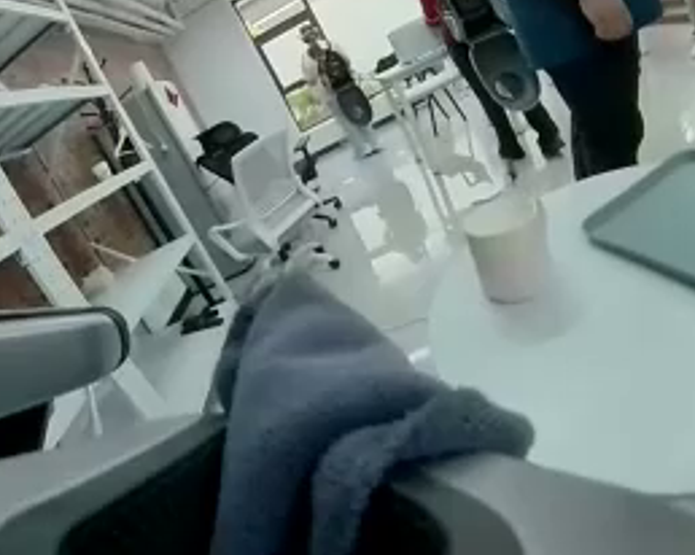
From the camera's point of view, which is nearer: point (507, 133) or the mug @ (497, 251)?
The mug @ (497, 251).
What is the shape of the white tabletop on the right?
It appears rounded.
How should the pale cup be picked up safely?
It should be gripped gently around its sides and kept upright in case it contains liquid.
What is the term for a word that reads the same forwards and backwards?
Such a word is called a palindrome.
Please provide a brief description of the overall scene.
The photo shows a bright indoor room with a glossy floor, viewed at a tilt. A blue-grey cloth is draped in the foreground beside a white table, with office chairs and white shelving beyond it. Several people are standing in the background.
